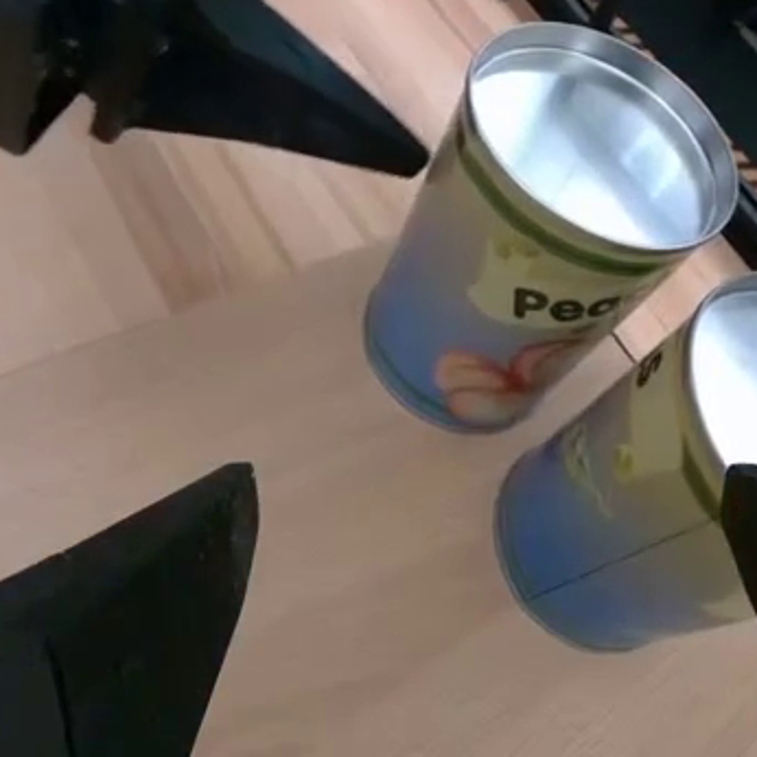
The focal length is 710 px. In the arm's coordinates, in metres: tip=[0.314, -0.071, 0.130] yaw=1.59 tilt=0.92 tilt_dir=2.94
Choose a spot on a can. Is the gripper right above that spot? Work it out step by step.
Can: at (578, 189)
Where the gripper would land: (375, 611)
Error right in the image ~ 0.019 m
Error up in the image ~ 0.068 m
Image right, in the arm's axes = (cos(yaw), sin(yaw)) = (cos(1.59), sin(1.59)) = (-0.019, 1.000)
Image up, in the arm's axes = (-sin(yaw), cos(yaw)) = (-1.000, -0.019)
Move = error right * image right + error up * image up = 0.019 * (-0.019, 1.000) + 0.068 * (-1.000, -0.019) = (-0.068, 0.018) m
Goal = tip + move = (0.314, -0.071) + (-0.068, 0.018) = (0.246, -0.053) m
Length of the move = sqrt((-0.068)**2 + 0.018**2) = 0.070 m
Lined up (within 0.02 m)? 0.070 >= 0.02, so no
